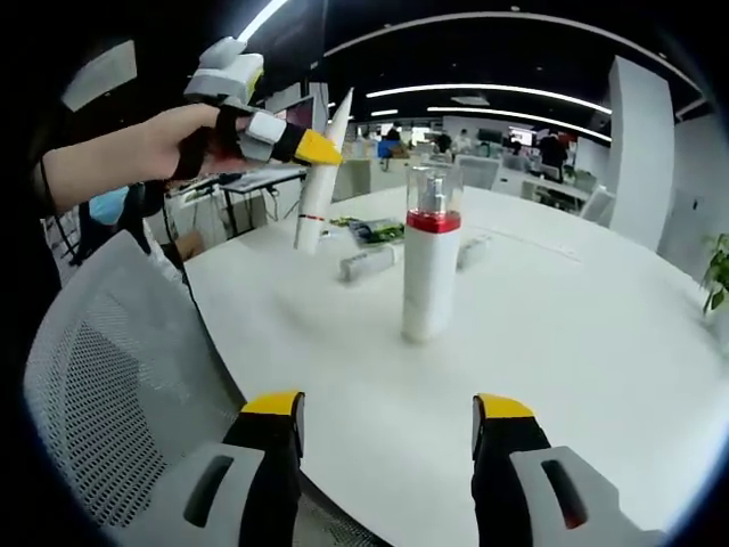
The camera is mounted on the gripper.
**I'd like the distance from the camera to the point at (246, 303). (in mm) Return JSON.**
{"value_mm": 307}

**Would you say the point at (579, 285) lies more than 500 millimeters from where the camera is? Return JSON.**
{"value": false}

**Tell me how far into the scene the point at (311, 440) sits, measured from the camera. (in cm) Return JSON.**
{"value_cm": 15.3}

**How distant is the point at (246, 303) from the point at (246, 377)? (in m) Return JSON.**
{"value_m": 0.137}

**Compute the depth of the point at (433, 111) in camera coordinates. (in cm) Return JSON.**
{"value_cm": 440.1}

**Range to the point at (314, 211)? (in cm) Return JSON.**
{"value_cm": 22.2}

